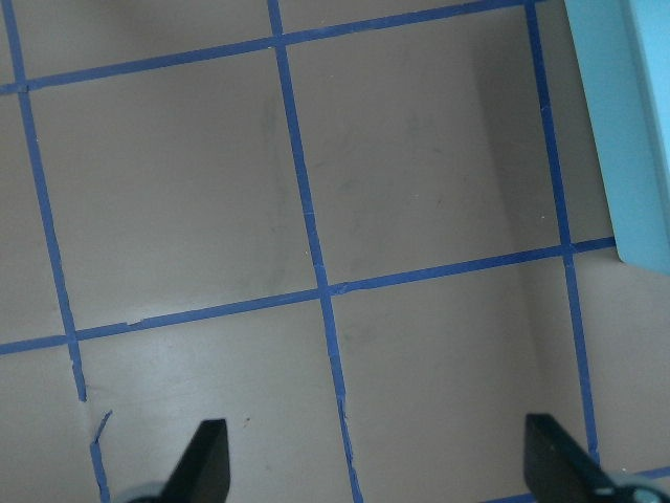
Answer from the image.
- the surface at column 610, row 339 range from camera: 48.0cm.
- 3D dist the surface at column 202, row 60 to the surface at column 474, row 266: 32.3cm.
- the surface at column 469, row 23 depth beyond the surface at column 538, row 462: 32.3cm.
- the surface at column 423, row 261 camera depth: 47.1cm.
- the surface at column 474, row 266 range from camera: 47.2cm.
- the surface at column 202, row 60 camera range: 45.4cm.
